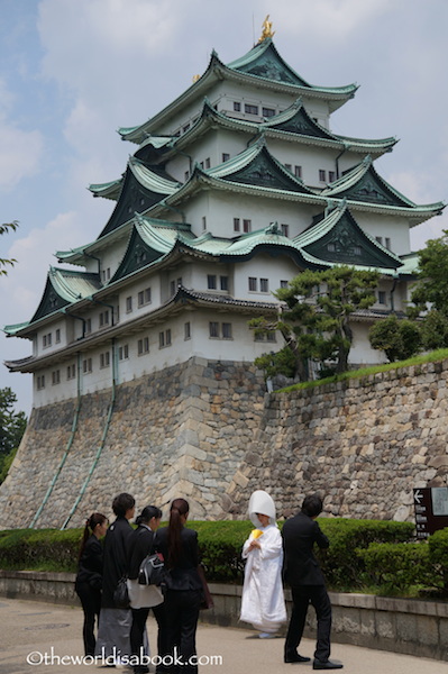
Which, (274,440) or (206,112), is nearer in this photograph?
(274,440)

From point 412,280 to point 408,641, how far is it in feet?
80.3

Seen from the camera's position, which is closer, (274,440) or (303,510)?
(303,510)

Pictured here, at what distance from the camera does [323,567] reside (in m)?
12.1

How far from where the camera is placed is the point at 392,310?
33.0 meters

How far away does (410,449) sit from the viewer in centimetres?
2056

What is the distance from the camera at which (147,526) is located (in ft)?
30.2

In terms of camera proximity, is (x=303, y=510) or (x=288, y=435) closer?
(x=303, y=510)

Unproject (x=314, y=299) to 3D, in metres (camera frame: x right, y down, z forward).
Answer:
(3.55, -1.47, 31.55)

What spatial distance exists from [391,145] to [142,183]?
490 inches

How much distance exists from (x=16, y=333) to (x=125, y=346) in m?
10.3

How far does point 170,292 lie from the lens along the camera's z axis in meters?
31.0

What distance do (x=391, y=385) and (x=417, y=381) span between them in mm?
1020

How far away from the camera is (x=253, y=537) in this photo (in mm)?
10117

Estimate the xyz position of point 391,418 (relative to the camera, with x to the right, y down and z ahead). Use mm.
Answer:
(4511, 2195, 21766)

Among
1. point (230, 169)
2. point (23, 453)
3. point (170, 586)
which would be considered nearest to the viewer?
point (170, 586)

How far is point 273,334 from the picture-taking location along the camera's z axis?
30.3 m

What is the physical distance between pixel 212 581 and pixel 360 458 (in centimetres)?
930

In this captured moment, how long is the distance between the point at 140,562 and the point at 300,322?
2169cm

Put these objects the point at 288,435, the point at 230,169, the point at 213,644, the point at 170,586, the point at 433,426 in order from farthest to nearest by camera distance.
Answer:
the point at 230,169 > the point at 288,435 > the point at 433,426 > the point at 213,644 > the point at 170,586

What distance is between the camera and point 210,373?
94.8ft

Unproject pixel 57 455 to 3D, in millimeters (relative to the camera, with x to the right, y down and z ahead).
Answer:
(-7591, 5411, 36875)

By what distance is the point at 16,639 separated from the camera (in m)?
12.6
